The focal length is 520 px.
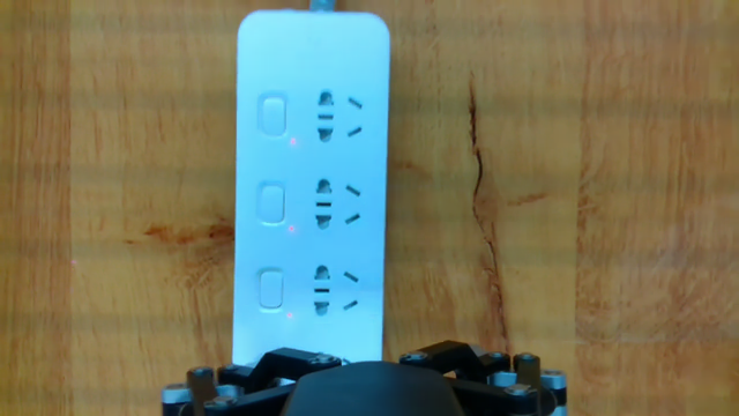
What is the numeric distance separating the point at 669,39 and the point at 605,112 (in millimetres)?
51

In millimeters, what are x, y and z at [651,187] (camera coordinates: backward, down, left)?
(-283, -15, -150)

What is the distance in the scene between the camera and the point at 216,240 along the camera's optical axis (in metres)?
0.285

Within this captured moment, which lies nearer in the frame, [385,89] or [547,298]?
[385,89]

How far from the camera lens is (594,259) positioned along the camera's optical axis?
0.285 metres

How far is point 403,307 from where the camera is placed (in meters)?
0.286

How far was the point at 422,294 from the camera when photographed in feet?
0.938

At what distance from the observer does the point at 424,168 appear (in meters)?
0.283

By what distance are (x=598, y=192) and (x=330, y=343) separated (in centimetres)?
16.4

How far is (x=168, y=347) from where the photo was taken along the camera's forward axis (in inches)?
11.28

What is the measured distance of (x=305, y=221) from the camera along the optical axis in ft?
0.837

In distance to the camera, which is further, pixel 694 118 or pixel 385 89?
pixel 694 118

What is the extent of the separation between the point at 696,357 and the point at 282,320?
226 millimetres

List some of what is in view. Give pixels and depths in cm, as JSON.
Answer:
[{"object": "white power strip", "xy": [312, 116], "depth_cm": 25.3}]

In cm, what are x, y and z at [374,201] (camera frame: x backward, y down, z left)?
(-25.5, -0.7, 0.0)

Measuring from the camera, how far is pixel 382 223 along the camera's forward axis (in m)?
0.256

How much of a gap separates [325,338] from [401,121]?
120 mm
